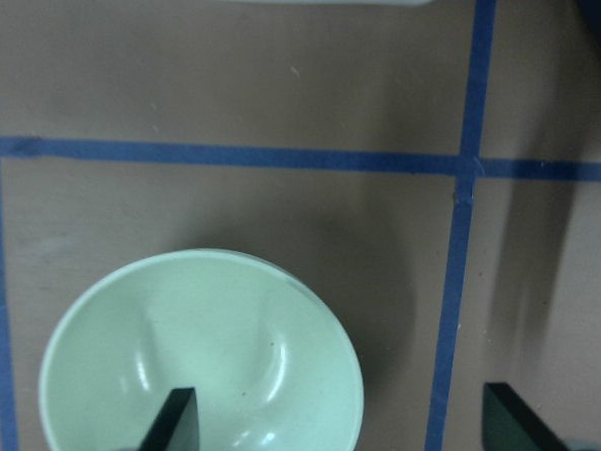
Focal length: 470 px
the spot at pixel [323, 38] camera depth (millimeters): 221
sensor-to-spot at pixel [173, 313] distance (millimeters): 239
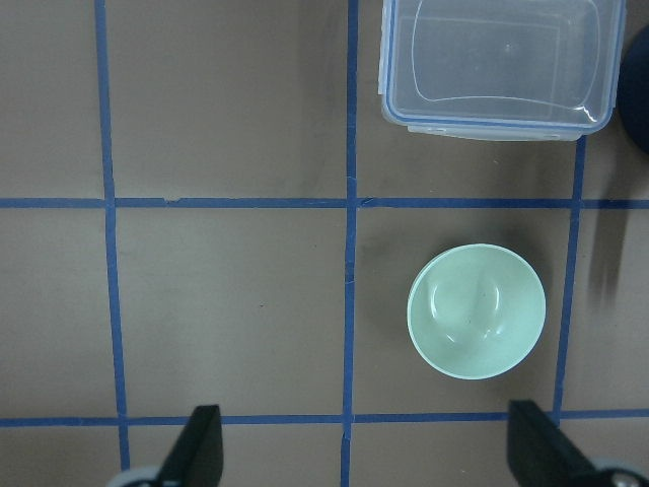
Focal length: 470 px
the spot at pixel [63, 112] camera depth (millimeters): 459
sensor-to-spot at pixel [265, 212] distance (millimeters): 483
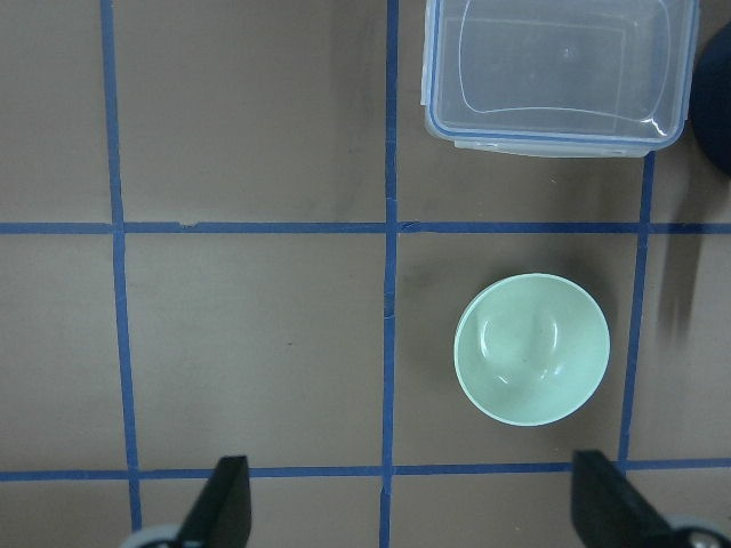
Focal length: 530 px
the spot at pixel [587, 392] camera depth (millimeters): 457
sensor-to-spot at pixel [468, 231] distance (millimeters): 489
